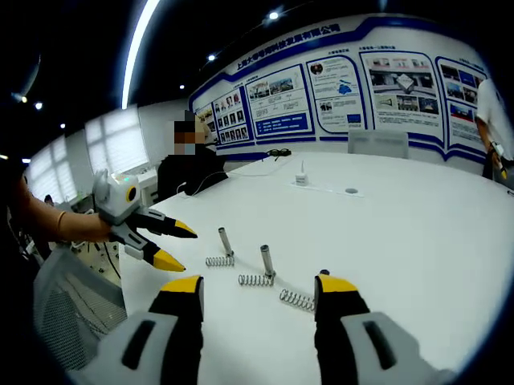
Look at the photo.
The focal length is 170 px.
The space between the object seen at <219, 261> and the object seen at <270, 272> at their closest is 7 cm.
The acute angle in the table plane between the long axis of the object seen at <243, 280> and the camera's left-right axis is 10 degrees.
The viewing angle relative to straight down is 69 degrees.
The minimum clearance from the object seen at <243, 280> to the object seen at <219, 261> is 4 cm.
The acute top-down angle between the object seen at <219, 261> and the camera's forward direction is 86 degrees.
